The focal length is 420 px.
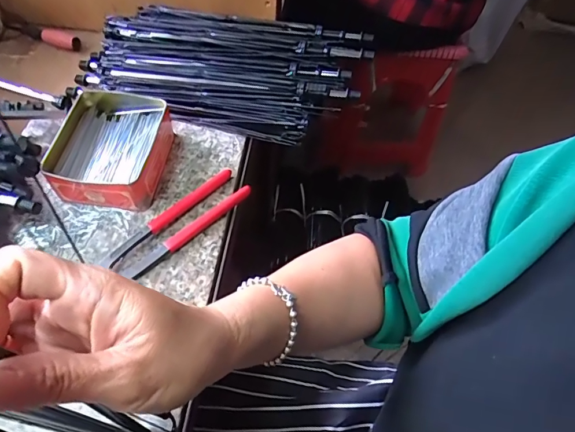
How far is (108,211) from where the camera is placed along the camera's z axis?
17.02 inches

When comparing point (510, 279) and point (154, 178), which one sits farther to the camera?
point (154, 178)

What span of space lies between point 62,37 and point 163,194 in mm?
315

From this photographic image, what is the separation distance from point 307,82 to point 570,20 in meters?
1.92

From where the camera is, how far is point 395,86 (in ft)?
4.30

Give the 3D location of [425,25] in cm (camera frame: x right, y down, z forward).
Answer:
(32.9, -45.3, 99.4)

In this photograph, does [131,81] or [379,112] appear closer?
[131,81]

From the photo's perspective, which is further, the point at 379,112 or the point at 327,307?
the point at 379,112

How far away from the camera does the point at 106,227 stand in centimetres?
42.4

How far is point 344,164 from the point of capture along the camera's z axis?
151.0 centimetres

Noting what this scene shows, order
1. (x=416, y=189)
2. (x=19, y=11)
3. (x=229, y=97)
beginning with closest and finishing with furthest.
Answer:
(x=229, y=97) → (x=19, y=11) → (x=416, y=189)

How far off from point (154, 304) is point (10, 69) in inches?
21.64

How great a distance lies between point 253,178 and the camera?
3.529ft

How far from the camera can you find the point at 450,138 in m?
1.96

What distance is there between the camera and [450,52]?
110.8 cm

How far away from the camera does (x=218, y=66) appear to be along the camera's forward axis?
1.659 ft

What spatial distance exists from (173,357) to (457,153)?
2086 millimetres

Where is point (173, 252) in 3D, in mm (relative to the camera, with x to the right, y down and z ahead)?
(-112, 36, 412)

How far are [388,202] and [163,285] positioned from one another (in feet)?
2.85

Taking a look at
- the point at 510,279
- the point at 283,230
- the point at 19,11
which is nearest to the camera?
the point at 510,279

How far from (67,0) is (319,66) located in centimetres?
38.3

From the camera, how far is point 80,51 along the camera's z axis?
60.1cm

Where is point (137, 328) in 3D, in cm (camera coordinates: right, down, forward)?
(-6.6, 4.9, 18.4)
